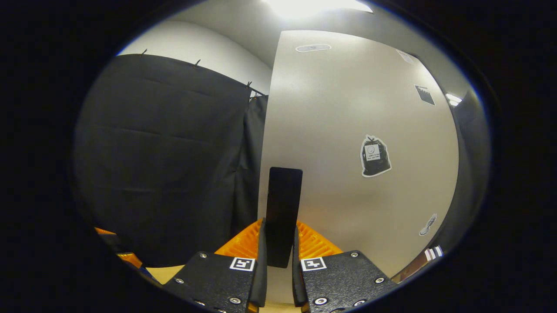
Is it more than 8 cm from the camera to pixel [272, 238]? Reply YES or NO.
YES
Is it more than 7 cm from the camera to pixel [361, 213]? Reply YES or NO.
YES
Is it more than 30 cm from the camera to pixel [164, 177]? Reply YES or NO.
YES
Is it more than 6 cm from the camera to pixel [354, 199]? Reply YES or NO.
YES
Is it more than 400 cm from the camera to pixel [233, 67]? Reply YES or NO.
NO
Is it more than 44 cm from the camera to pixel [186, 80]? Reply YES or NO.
YES
